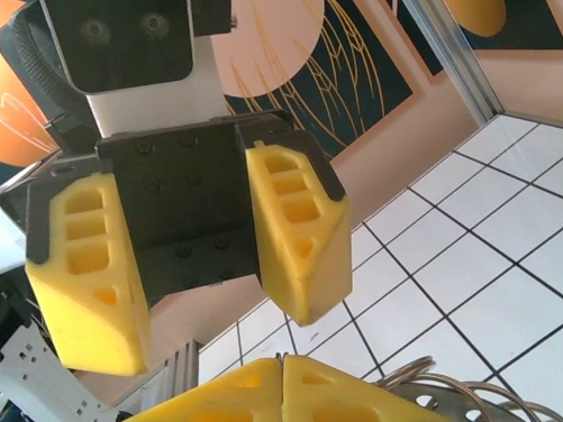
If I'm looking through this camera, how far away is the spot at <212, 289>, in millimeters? That's 867 millimeters.
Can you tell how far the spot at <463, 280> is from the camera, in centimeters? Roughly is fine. About 55 centimeters.
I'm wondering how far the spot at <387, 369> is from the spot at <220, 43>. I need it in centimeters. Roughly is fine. Roughly 56 centimeters in a straight line.
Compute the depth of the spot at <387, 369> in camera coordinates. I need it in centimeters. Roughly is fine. Its depth is about 52 centimeters.
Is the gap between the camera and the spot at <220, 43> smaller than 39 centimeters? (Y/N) N.
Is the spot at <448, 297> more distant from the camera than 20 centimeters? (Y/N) Y.
